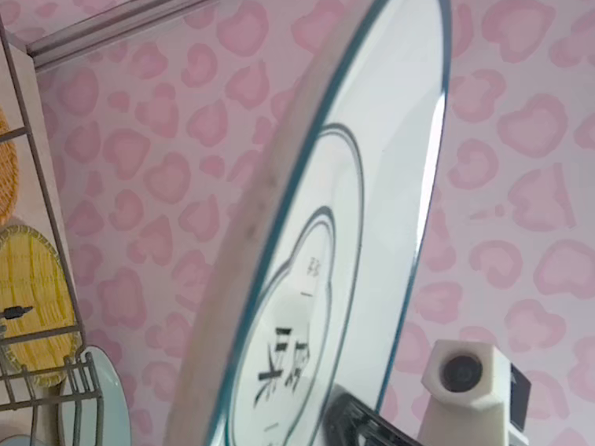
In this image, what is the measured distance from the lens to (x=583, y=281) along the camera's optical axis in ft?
2.461

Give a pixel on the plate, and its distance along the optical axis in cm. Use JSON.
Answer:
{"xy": [312, 275], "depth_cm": 14.6}

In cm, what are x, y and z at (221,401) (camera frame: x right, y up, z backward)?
(-1.0, -2.2, -6.7)

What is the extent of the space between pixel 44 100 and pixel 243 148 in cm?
32.8

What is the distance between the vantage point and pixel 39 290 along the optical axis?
22.72 inches

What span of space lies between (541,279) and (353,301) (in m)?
0.609

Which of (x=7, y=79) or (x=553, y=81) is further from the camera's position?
(x=553, y=81)

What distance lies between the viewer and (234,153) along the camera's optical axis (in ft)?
2.512

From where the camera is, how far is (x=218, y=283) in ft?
0.231

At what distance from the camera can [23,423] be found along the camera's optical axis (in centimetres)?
50.5

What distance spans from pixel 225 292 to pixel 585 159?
2.510ft

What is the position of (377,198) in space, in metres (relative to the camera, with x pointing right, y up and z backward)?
(0.023, 0.007, -0.184)

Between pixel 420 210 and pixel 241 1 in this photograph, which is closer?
pixel 420 210

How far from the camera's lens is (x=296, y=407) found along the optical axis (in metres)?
0.168

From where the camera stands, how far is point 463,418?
29.9 cm

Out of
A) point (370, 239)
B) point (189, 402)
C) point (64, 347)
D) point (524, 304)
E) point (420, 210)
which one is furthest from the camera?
point (524, 304)

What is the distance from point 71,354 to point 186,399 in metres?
0.621

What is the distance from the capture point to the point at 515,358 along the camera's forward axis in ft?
2.458
